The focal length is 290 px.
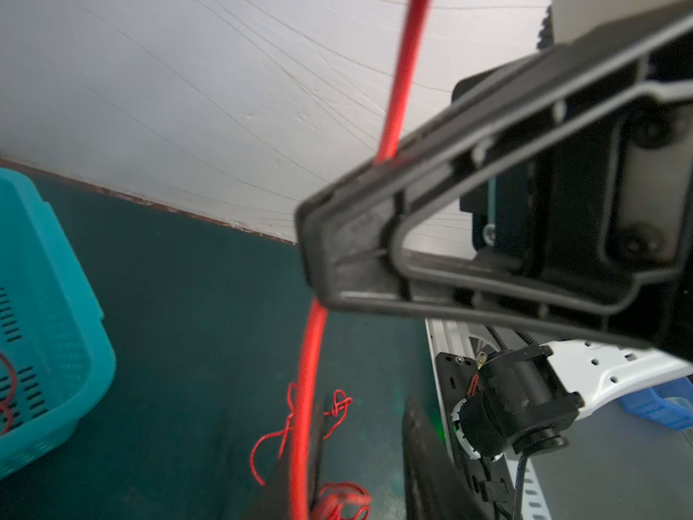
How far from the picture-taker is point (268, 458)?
0.303 metres

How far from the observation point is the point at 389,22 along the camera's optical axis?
0.350 m

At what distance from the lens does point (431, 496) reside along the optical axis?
6.3 cm

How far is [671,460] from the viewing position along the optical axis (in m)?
0.485

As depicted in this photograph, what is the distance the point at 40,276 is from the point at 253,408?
224 mm

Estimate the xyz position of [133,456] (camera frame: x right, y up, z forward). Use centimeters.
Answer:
(-18.6, -16.1, 27.2)

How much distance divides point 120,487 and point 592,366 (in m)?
0.443

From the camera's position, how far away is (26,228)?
283 millimetres

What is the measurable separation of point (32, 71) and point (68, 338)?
15.57 inches

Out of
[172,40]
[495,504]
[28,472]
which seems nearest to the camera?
[28,472]

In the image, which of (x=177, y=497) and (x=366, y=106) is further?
(x=366, y=106)

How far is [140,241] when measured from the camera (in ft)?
1.358

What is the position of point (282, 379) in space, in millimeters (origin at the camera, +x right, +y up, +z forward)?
(-74, -132, 357)

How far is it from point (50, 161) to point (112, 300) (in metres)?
0.326

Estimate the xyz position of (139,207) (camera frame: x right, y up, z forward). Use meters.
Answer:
(-0.305, 0.073, 0.450)

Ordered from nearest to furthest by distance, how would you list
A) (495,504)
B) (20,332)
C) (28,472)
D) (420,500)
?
1. (420,500)
2. (28,472)
3. (20,332)
4. (495,504)

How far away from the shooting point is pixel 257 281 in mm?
434

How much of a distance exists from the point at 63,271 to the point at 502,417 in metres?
0.430

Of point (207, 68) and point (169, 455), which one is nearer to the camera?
point (169, 455)

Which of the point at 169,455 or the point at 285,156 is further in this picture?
the point at 285,156

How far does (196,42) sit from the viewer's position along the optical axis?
0.379 m

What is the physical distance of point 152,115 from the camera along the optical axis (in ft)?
1.451

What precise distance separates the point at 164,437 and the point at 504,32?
56.1cm
